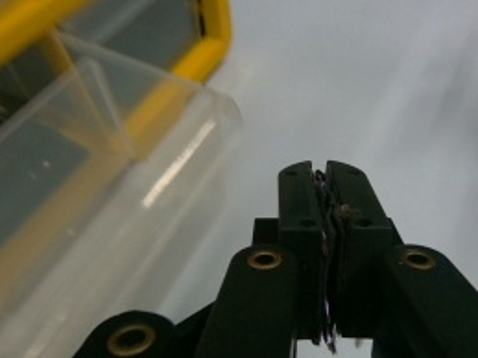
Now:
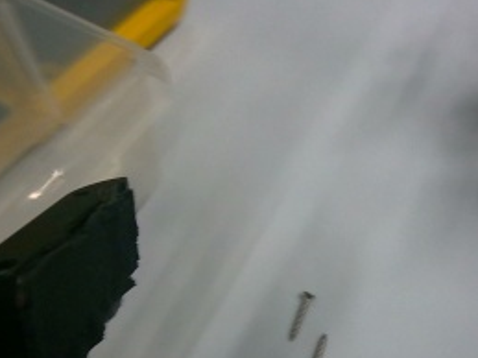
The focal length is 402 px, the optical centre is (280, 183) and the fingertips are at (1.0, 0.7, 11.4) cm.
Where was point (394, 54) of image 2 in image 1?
[429, 68]
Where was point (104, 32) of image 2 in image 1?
[172, 78]
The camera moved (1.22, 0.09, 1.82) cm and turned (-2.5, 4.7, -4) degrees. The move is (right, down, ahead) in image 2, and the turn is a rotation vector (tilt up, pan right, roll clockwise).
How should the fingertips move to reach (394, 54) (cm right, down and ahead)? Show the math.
In image 1: (429, 68)
Lens distortion: small
With the camera's turn undone = (429, 68) rotated by (2.5, -4.7, 4) degrees = (402, 62)
Disparity in x = 402 - 394 = 8 px, too small to triangulate
Depth: about 31.7 cm
Right of the camera = (x - centre x) * depth / focal length = (394 - 280) * 31.7 / 402 = 9.0 cm
Down from the camera = (y - centre y) * depth / focal length = (54 - 183) * 31.7 / 402 = -10.2 cm
From the fingertips = (right, down, depth) - fingertips = (9.0, -10.2, 31.7) - (1.0, 0.7, 11.4) = (8.0, -10.9, 20.3) cm
If I closed now, would that point be between the fingertips? no
